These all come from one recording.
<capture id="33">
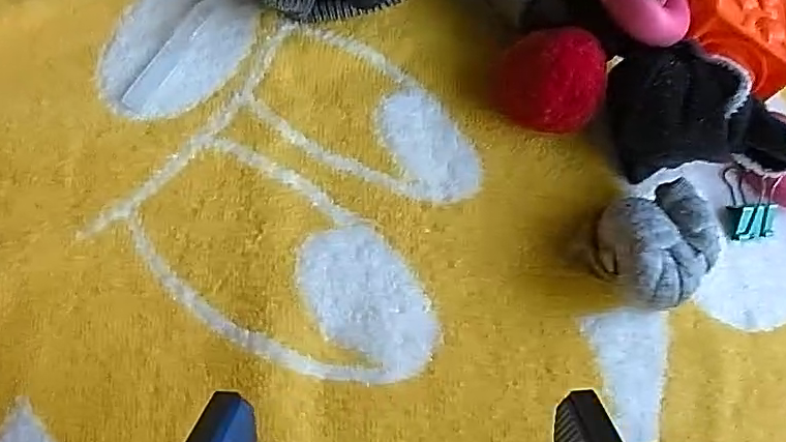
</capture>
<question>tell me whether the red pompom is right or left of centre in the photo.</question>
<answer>right</answer>
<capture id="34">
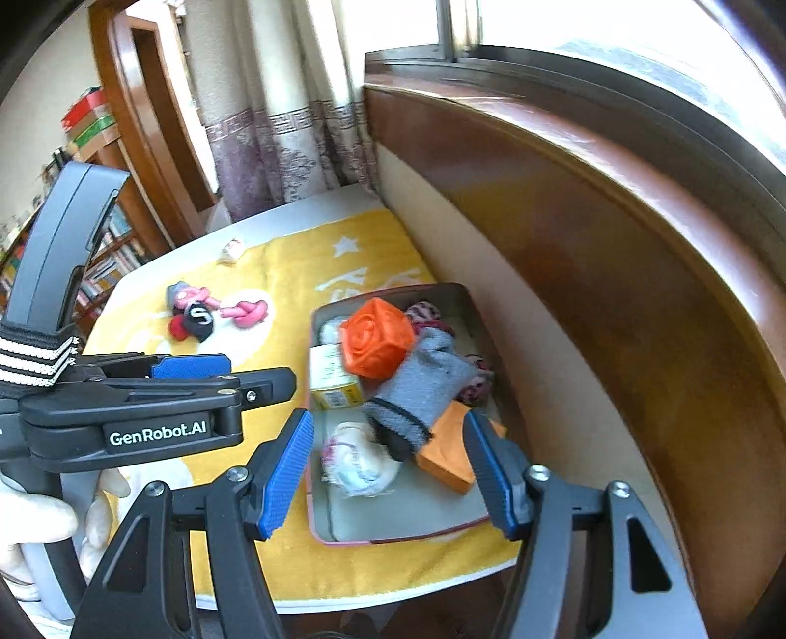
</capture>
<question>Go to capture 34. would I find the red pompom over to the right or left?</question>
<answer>left</answer>
